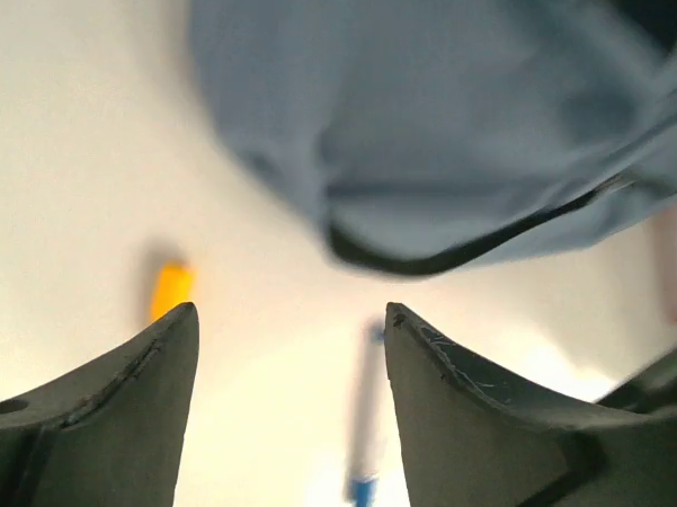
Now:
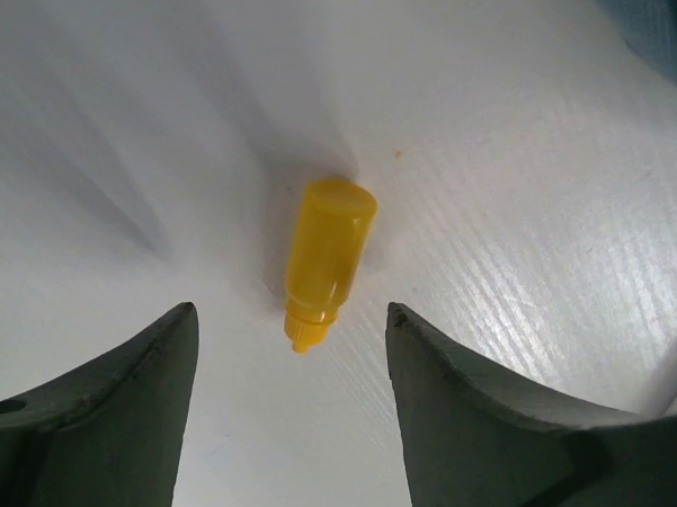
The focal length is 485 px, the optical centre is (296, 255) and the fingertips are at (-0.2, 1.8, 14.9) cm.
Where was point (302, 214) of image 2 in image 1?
[159, 284]
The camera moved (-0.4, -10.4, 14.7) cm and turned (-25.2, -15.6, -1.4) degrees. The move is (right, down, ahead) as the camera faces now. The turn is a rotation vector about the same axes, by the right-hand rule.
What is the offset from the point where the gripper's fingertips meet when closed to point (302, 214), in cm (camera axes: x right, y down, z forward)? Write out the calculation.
Same point in image 1: (159, 284)
Lens distortion: small
Without the rotation = (159, 284) rotated by (25.2, 15.6, 1.4) degrees = (294, 61)
Parallax in y = 61 - 214 = -153 px
Pixels from centre = 61 - 255 = -194 px
Depth = (focal length × move down - pixels from centre × move ahead) / parallax = (485 × (-10.4) - (-194) × 14.7) / (-153) = (-5044 - (-2851.8)) / (-153) = -2192.2 / (-153) = 14.3 cm
Right of the camera = (x - centre x) × depth / focal length = (302 - 296) × 14.3 / 485 = 0.2 cm
Down from the camera = (y - centre y) × depth / focal length = (214 - 255) × 14.3 / 485 = -1.2 cm
From the fingertips = (right, down, depth) - fingertips = (0.2, -1.2, 14.3) - (-0.2, 1.8, 14.9) = (0.4, -3.0, -0.6) cm
Is that point where the fingertips would close? no
